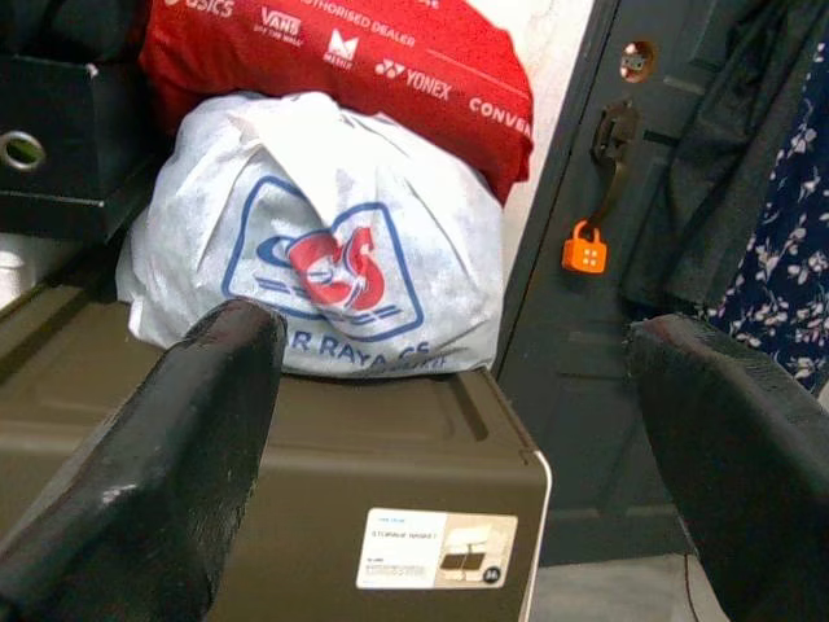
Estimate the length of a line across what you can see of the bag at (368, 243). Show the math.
True span ≈ 30.0 cm
Endpoints: (151, 202), (500, 269)
Span in the image = √((500 − 151)² + (269 − 202)²) = 355 px
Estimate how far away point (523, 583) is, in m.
0.366
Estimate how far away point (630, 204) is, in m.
0.876
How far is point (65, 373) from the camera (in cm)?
36.3
